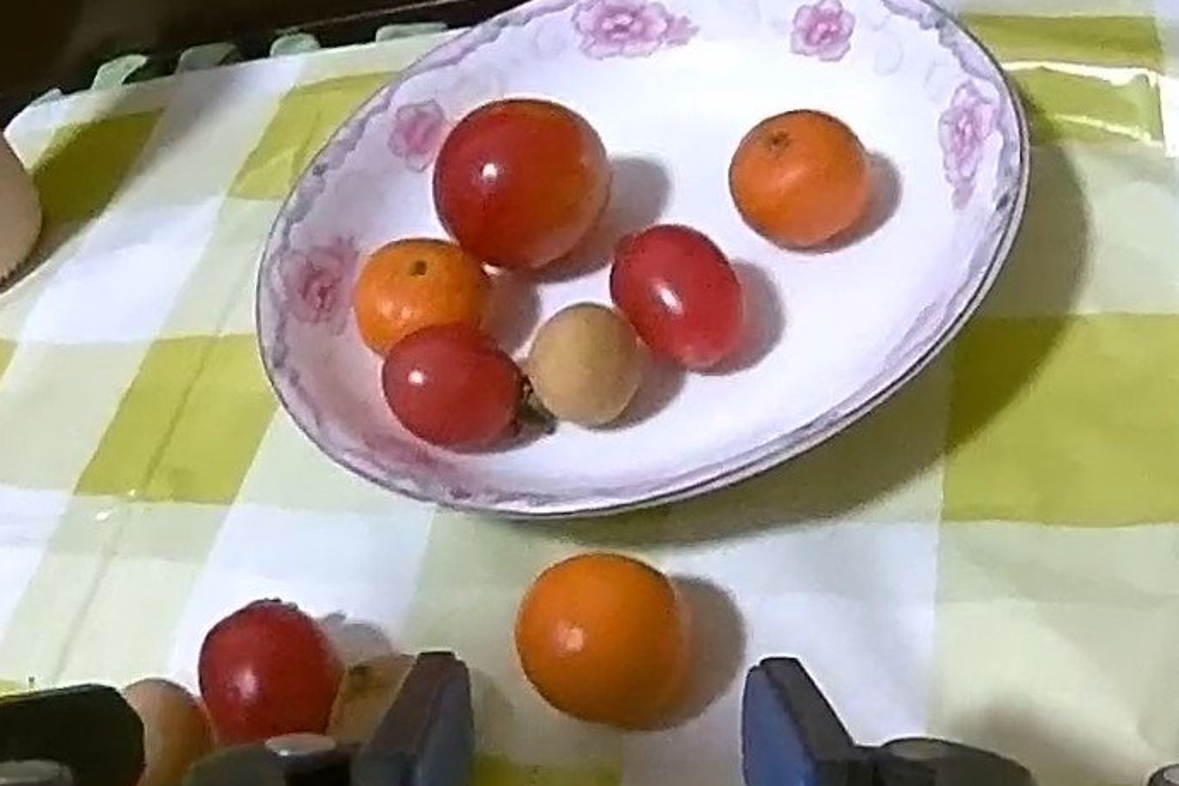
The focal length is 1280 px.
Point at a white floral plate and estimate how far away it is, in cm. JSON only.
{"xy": [679, 57], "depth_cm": 35.0}
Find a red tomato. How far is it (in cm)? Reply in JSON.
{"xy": [518, 181], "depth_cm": 29.7}
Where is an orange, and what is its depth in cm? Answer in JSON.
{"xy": [604, 621], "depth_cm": 22.6}
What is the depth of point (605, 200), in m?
0.330
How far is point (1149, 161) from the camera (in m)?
0.290
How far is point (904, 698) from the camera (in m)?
0.227
